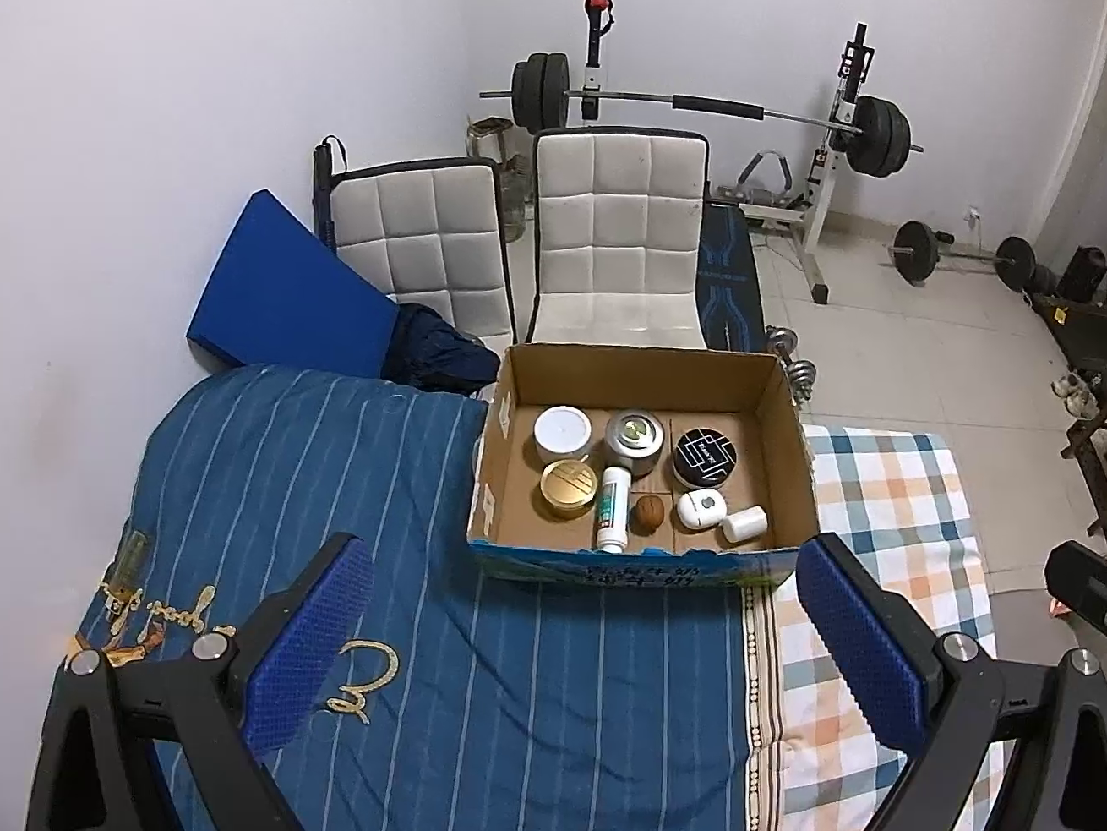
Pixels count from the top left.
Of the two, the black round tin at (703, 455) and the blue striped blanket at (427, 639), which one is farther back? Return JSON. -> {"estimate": "black round tin"}
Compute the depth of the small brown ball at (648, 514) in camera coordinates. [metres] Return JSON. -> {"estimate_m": 0.558}
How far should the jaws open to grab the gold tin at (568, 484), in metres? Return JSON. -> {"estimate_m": 0.064}
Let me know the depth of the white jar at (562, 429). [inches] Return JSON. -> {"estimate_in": 23.8}
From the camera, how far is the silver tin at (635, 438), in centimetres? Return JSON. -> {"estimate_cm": 58.5}
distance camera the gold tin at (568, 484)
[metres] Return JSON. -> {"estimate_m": 0.571}
